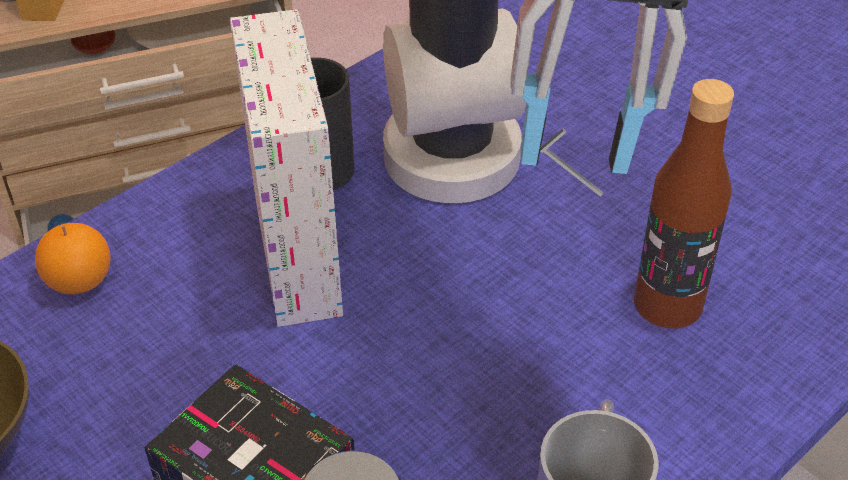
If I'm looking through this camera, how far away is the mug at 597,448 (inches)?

About 33.0 inches.

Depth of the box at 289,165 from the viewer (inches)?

About 34.9 inches.

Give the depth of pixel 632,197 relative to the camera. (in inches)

About 44.2 inches.

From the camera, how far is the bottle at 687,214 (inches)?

About 36.0 inches.

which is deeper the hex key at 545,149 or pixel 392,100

Pixel 392,100.

